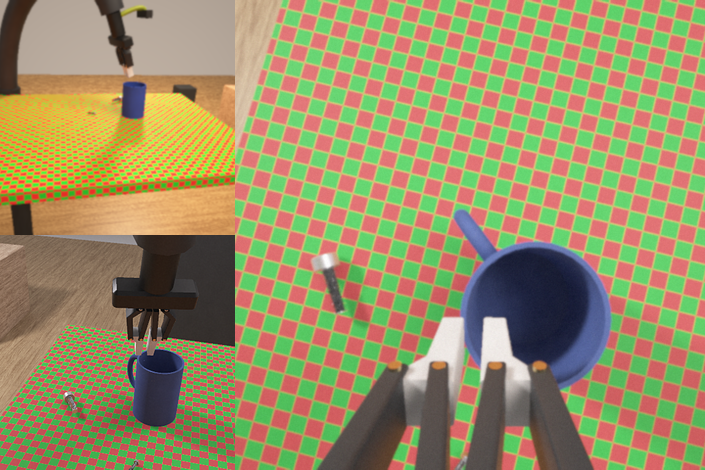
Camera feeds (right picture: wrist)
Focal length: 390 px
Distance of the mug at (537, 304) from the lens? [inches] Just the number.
11.5
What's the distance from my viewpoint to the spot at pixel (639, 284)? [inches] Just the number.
11.5
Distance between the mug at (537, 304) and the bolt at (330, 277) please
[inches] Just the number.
6.2
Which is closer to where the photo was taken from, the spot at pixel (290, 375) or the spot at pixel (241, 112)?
spot at pixel (290, 375)
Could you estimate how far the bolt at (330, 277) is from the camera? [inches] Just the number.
11.7
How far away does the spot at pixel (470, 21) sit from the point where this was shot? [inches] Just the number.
12.4
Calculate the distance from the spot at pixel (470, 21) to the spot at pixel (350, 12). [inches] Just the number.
3.9
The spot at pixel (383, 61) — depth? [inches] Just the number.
12.5
